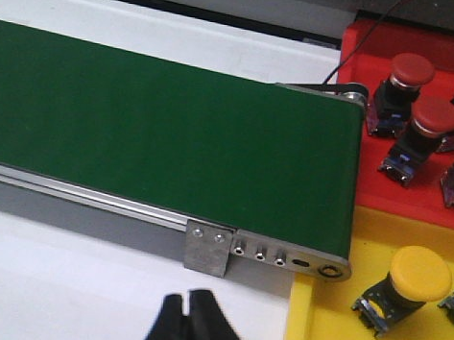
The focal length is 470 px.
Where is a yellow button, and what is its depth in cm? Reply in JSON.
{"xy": [420, 274], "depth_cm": 29.8}
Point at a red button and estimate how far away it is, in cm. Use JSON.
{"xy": [412, 69], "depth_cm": 41.0}
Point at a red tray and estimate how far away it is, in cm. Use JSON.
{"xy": [452, 55], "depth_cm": 51.0}
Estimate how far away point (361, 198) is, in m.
0.39
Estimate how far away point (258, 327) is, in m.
0.35
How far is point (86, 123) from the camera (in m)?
0.37
